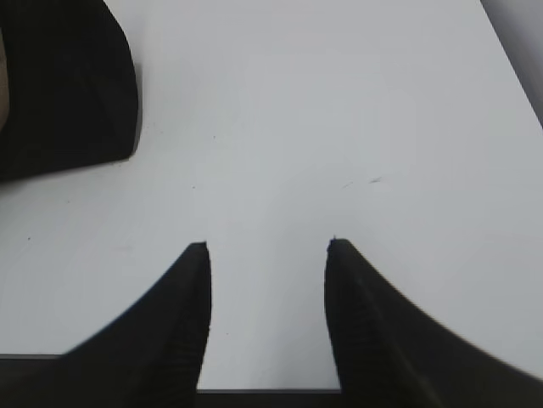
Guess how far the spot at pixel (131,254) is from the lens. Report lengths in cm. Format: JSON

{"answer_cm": 36.1}

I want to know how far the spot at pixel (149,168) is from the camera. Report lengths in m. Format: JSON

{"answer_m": 0.412}

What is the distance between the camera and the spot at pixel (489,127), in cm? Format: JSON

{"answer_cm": 42.0}

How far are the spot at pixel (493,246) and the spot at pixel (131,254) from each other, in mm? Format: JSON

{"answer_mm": 306}

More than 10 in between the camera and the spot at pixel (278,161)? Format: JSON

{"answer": true}

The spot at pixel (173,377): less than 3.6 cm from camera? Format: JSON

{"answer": false}

